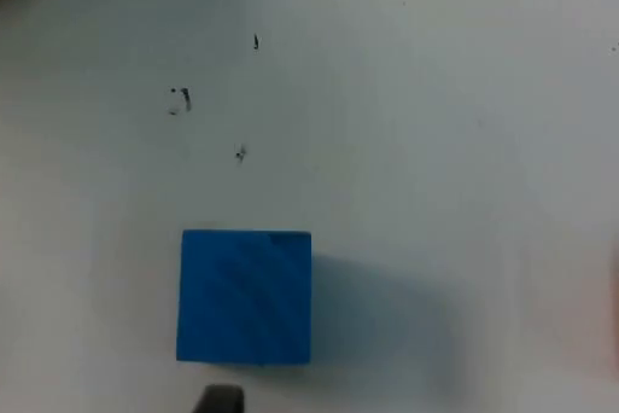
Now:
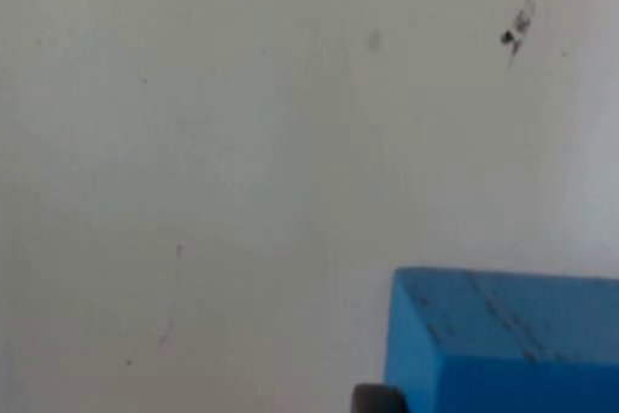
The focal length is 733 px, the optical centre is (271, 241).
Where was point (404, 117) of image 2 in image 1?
[202, 184]
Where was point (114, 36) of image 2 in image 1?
[84, 147]
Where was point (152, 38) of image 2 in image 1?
[100, 148]
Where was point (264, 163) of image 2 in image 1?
[143, 200]
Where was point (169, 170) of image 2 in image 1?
[101, 202]
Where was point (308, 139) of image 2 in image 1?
[162, 191]
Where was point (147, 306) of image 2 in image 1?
[84, 261]
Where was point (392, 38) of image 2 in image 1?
[199, 153]
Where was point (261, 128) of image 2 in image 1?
[142, 186]
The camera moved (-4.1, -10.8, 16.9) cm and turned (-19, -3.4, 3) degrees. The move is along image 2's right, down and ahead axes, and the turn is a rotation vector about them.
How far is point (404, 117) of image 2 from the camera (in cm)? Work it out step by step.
Same point in image 1: (202, 184)
Lens distortion: small
Corrected for the turn = (202, 184) rotated by (19, 3.4, -3) degrees = (232, -73)
Parallax in y = -73 - 117 = -190 px
Pixels from centre = -73 - 241 = -314 px
Depth = (focal length × move down - pixels from centre × move ahead) / parallax = (733 × (-10.8) - (-314) × 16.9) / (-190) = (-7916.4 - (-5306.6)) / (-190) = -2609.8 / (-190) = 13.7 cm
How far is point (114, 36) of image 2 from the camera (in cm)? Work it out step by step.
Same point in image 1: (84, 147)
Lens distortion: small
Corrected for the turn = (84, 147) rotated by (19, 3.4, -3) degrees = (102, -108)
Parallax in y = -108 - 36 = -144 px
Pixels from centre = -108 - 241 = -349 px
Depth = (focal length × move down - pixels from centre × move ahead) / parallax = (733 × (-10.8) - (-349) × 16.9) / (-144) = (-7916.4 - (-5898.1)) / (-144) = -2018.3 / (-144) = 14.0 cm
